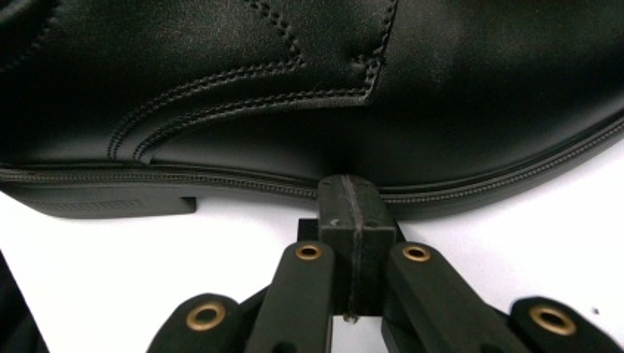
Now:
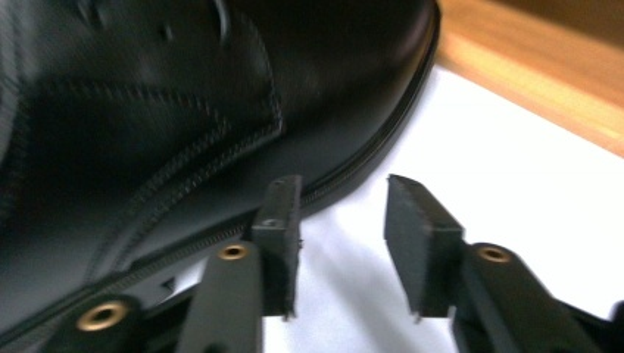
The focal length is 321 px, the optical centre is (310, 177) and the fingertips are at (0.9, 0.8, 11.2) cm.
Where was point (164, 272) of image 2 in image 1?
[181, 22]
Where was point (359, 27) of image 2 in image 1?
out of view
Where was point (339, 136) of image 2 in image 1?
out of view
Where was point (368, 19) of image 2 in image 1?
out of view
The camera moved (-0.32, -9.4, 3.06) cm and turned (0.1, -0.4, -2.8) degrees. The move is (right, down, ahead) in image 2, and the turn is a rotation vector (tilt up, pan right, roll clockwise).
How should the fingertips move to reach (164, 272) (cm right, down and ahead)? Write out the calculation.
Same point in image 1: (181, 22)
Lens distortion: small
Without the rotation = (181, 22) rotated by (-0.1, 0.4, 2.8) degrees = (191, 17)
Parallax in y = 17 - 272 = -255 px
Pixels from centre = 17 - 177 = -160 px
Depth = (focal length * move down - pixels from centre * move ahead) / parallax = (321 * (-9.4) - (-160) * 3.06) / (-255) = (-3017.4 - (-489.6)) / (-255) = -2527.8 / (-255) = 9.9 cm
Right of the camera = (x - centre x) * depth / focal length = (164 - 310) * 9.9 / 321 = -4.5 cm
Down from the camera = (y - centre y) * depth / focal length = (272 - 177) * 9.9 / 321 = 2.9 cm
From the fingertips = (right, down, depth) - fingertips = (-4.5, 2.9, 9.9) - (0.9, 0.8, 11.2) = (-5.4, 2.1, -1.3) cm
Between the fingers? no
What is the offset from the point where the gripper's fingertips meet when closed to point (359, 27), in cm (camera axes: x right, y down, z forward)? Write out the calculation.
Same point in image 1: out of view, so can't triangulate
Estimated depth: about 14.0 cm
Right of the camera = (x - centre x) * depth / focal length = (359 - 310) * 14.0 / 321 = 2.1 cm
Down from the camera = (y - centre y) * depth / focal length = (27 - 177) * 14.0 / 321 = -6.5 cm
From the fingertips = (right, down, depth) - fingertips = (2.1, -6.5, 14.0) - (0.9, 0.8, 11.2) = (1.2, -7.3, 2.8) cm
Between the fingers? no
